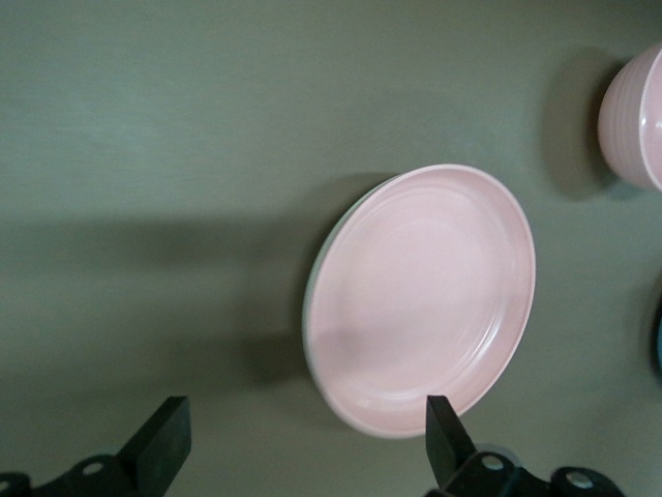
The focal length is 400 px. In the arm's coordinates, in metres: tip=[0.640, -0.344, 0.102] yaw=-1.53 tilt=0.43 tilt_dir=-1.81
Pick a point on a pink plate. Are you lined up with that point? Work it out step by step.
Pink plate: at (419, 292)
Spot straight below the gripper: (251, 320)
Gap right in the picture ~ 0.125 m
Gap up in the picture ~ 0.003 m
Picture right, in the arm's axes = (cos(yaw), sin(yaw)) = (cos(-1.53), sin(-1.53)) = (0.041, -0.999)
Picture up, in the arm's axes = (-sin(yaw), cos(yaw)) = (0.999, 0.041)
Move = gap right * picture right + gap up * picture up = 0.125 * (0.041, -0.999) + 0.003 * (0.999, 0.041) = (0.008, -0.125) m
Goal = tip + move = (0.640, -0.344) + (0.008, -0.125) = (0.648, -0.469) m
Length of the move = sqrt(0.008**2 + (-0.125)**2) = 0.125 m
Lined up (within 0.02 m)? 0.125 >= 0.02, so no
